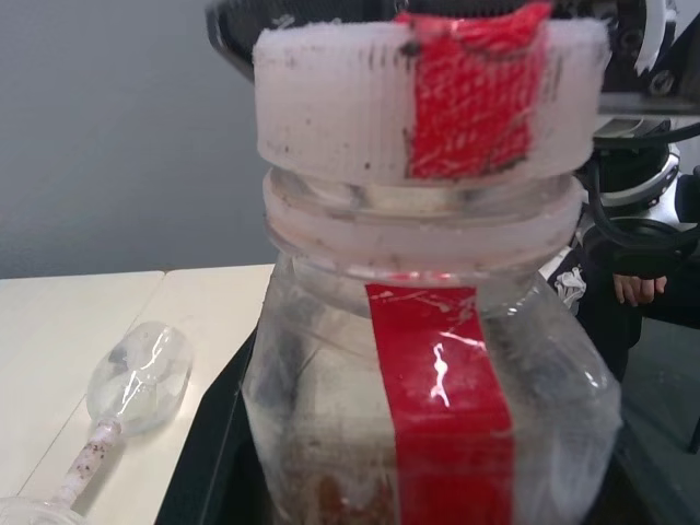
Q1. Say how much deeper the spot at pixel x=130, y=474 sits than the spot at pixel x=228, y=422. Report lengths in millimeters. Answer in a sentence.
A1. Taking the spot at pixel x=228, y=422 as the reference, the spot at pixel x=130, y=474 is farther away by 245 millimetres.

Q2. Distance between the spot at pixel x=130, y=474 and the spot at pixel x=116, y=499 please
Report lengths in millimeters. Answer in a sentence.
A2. The vector from the spot at pixel x=130, y=474 to the spot at pixel x=116, y=499 has a length of 19 millimetres.

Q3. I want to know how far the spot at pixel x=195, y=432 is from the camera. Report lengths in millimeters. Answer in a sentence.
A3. The estimated depth of the spot at pixel x=195, y=432 from the camera is 62 millimetres.

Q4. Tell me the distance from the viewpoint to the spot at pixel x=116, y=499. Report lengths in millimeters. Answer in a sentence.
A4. The distance from the camera to the spot at pixel x=116, y=499 is 293 millimetres.

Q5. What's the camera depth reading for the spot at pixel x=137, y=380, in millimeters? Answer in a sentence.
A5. In this image, the depth of the spot at pixel x=137, y=380 is roughly 321 millimetres.

